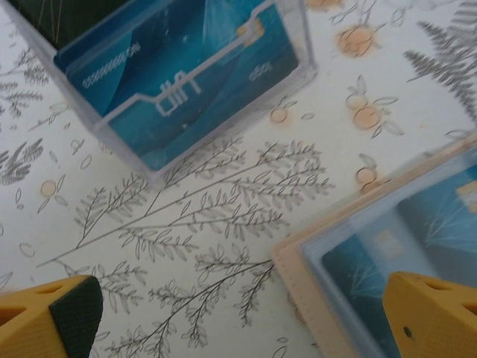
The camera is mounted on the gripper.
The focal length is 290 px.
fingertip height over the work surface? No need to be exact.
I'd estimate 43 mm.
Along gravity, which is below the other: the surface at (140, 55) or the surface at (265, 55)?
The surface at (265, 55) is lower.
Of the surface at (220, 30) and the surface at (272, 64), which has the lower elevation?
It's the surface at (272, 64).
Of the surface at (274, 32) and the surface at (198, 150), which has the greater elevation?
It's the surface at (274, 32).
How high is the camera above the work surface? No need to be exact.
It's 141 mm up.
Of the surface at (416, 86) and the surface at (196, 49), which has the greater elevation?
The surface at (196, 49) is higher.
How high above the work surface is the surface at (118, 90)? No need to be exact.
It's 40 mm up.
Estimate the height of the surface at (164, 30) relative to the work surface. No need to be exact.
Its height is 46 mm.
